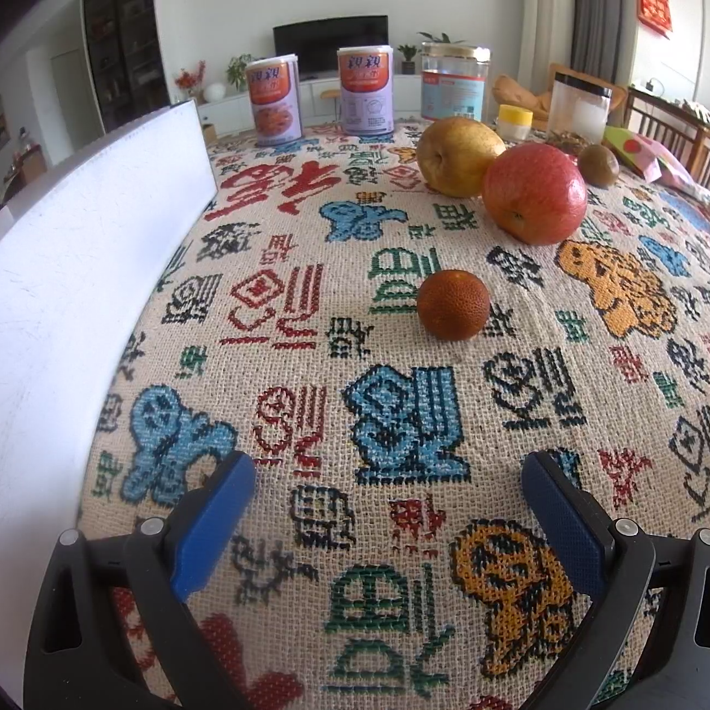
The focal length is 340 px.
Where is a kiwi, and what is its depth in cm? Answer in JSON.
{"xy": [596, 164], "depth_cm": 25.3}
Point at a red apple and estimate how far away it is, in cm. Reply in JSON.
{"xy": [532, 185], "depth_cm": 16.0}
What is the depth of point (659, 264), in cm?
19.4
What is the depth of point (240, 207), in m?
0.236
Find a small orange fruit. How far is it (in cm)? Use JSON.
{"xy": [454, 299], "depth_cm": 12.9}
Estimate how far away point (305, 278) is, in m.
0.176
